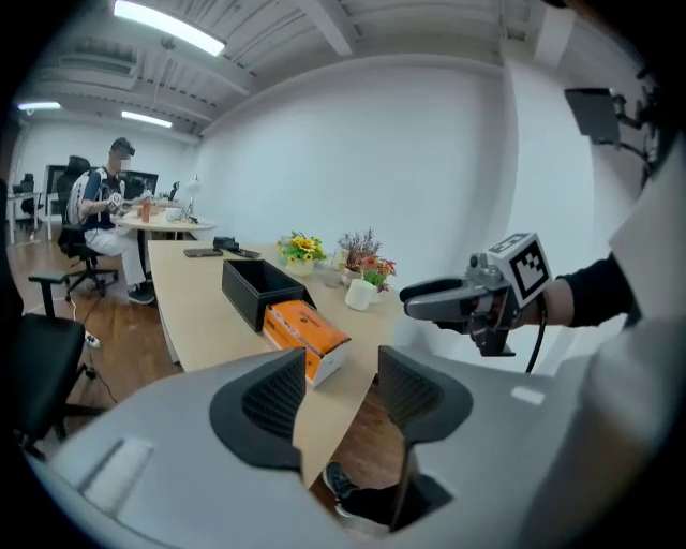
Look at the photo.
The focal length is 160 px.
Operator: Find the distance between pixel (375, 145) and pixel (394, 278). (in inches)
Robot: I'd say 40.1 in.
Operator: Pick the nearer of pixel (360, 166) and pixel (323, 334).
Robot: Pixel (323, 334) is the nearer one.
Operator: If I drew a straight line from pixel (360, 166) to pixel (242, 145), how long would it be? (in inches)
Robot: Looks like 78.5 in.
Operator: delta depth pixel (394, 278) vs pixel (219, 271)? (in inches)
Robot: About 23.5 in further away.
